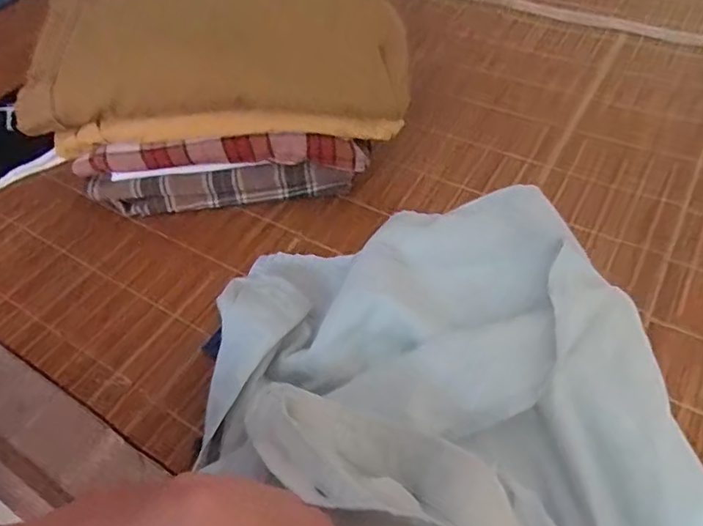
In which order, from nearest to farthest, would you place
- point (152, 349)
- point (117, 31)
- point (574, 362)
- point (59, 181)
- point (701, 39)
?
point (574, 362), point (152, 349), point (117, 31), point (59, 181), point (701, 39)

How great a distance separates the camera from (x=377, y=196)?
1.679 feet

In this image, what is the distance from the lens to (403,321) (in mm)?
376

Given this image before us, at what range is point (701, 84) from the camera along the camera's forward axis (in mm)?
596

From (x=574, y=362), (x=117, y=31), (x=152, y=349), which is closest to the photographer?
(x=574, y=362)

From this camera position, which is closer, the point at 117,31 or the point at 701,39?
the point at 117,31

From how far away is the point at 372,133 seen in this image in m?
0.457

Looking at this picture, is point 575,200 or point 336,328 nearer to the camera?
point 336,328

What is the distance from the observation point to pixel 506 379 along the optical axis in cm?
35.3

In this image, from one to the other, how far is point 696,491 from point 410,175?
0.331 m

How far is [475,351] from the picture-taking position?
0.366 metres

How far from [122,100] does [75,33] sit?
0.317 feet

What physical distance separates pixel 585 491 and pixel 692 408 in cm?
11.7

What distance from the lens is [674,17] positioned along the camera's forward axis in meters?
0.697

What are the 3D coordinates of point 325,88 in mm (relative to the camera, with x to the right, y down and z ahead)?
(-24, -156, 491)

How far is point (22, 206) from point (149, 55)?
209 millimetres

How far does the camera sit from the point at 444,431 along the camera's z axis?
33.4 centimetres

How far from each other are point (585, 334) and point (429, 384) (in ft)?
0.368

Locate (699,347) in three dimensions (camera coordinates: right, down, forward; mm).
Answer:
(247, 61, 401)

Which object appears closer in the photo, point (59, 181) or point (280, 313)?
point (280, 313)

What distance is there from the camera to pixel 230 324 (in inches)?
13.93

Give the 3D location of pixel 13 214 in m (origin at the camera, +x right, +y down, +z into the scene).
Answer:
(-0.326, -0.047, 0.504)

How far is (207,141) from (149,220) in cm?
10.8
